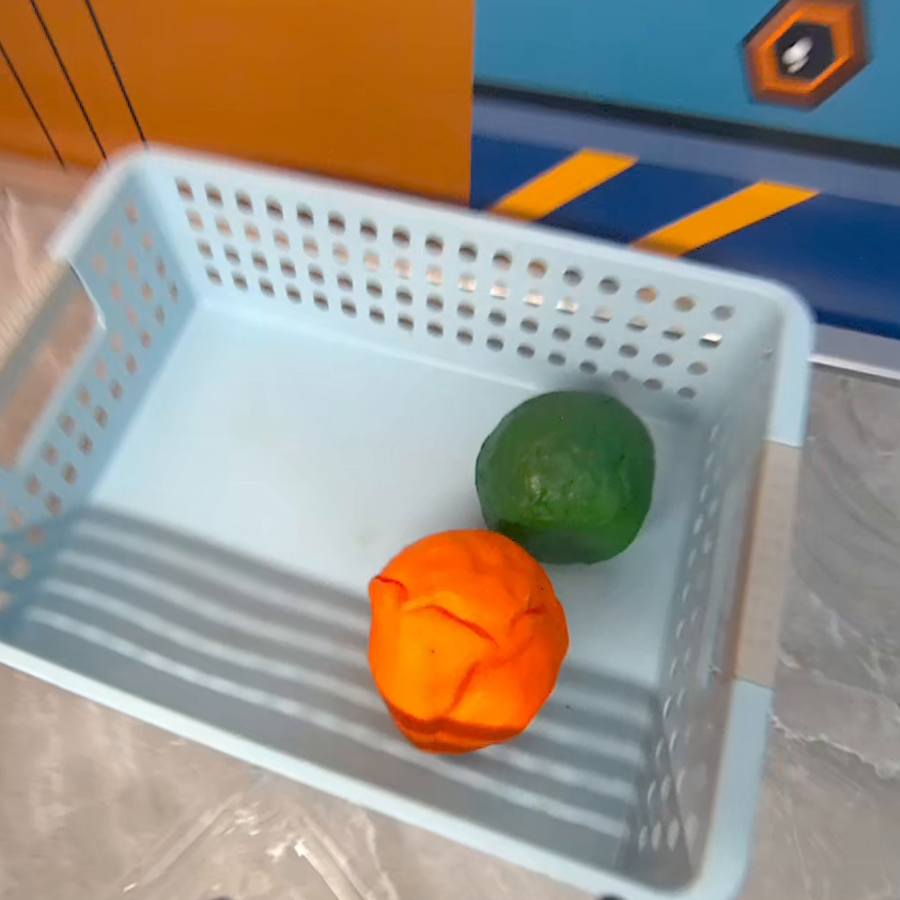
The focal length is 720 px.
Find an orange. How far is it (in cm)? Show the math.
Position in the image: (466, 613)
Edge pixels: (375, 678), (556, 599)
Size in pixels = sqrt((556 - 375)**2 + (678 - 599)**2) = 197 px
True size ~ 6.7 cm
Distance from the camera = focal length * true size / size in pixels = 720 * 6.7 / 197 = 24.5 cm
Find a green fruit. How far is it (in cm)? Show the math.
Position in the image: (565, 461)
Edge pixels: (476, 478), (653, 478)
Size in pixels = 653 - 476 = 177 px
True size ~ 6.9 cm
Distance from the camera = focal length * true size / size in pixels = 720 * 6.9 / 177 = 28.1 cm
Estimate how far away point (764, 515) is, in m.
0.231
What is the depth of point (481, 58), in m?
0.323
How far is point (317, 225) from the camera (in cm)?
31.2
